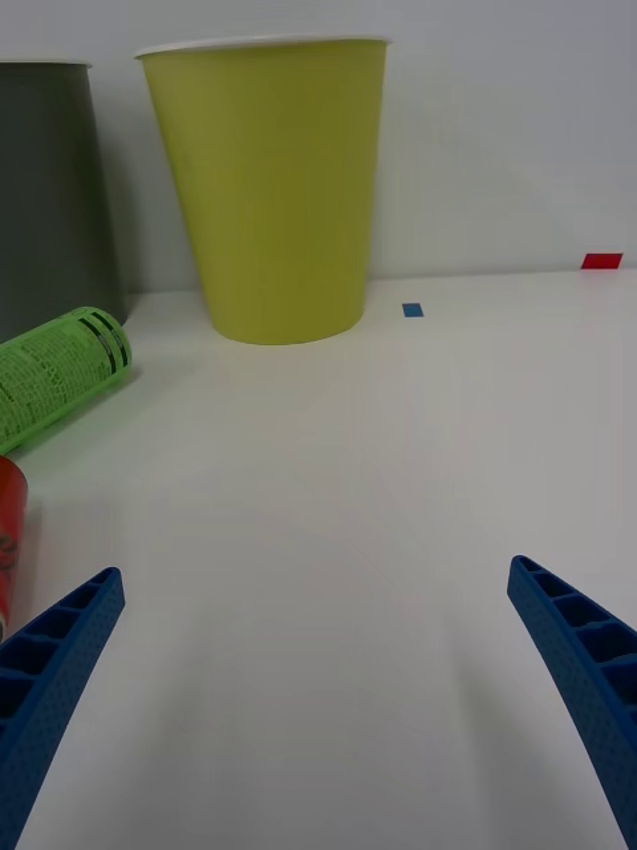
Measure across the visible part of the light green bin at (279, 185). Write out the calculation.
True size ≈ 22.9 cm
Edges: (261, 37), (269, 344)
Size in pixels = √((269 - 261)² + (344 - 37)²) = 307 px
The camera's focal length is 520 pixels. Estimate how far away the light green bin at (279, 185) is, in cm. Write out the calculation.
Distance from the camera = focal length × true size / size in pixels = 520 × 22.9 / 307 = 38.8 cm
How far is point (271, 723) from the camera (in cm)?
19.6
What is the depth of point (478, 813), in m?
0.168
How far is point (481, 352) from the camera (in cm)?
45.0
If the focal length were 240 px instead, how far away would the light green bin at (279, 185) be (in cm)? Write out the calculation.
Distance from the camera = focal length × true size / size in pixels = 240 × 22.9 / 307 = 17.9 cm
